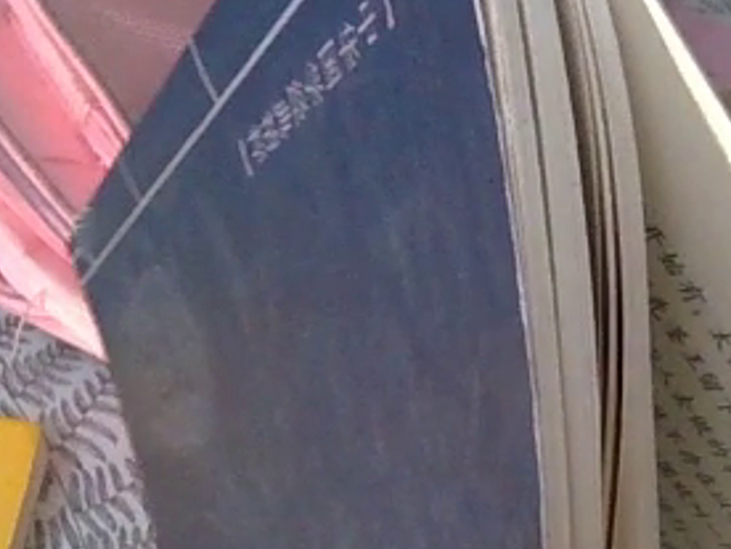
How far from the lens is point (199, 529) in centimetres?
19.5

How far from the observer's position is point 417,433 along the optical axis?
0.107 m

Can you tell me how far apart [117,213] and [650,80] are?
0.121m

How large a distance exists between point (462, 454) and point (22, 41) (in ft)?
0.942

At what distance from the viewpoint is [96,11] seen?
0.341 metres

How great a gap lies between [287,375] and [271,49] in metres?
0.041

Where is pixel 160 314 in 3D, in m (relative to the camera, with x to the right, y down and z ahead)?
(-0.034, 0.007, 0.182)

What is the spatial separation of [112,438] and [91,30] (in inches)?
5.18

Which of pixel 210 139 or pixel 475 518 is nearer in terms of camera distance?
pixel 475 518

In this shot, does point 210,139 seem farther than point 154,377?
No

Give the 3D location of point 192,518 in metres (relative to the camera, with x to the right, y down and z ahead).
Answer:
(-0.032, 0.046, 0.198)

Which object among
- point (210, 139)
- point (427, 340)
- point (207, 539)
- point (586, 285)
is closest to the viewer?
point (586, 285)

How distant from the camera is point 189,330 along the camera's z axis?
0.171 metres

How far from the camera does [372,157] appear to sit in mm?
104

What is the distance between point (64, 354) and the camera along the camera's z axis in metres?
0.387

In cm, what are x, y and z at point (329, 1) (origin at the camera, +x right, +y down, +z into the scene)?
(-0.3, -2.6, 10.5)

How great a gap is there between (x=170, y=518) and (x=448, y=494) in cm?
12.2

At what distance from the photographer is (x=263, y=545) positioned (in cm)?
16.3

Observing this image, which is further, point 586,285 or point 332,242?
point 332,242

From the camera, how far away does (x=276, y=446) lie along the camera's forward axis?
14.6cm

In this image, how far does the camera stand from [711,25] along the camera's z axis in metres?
0.580

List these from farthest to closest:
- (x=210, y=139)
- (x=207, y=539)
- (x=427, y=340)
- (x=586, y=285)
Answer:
(x=207, y=539)
(x=210, y=139)
(x=427, y=340)
(x=586, y=285)
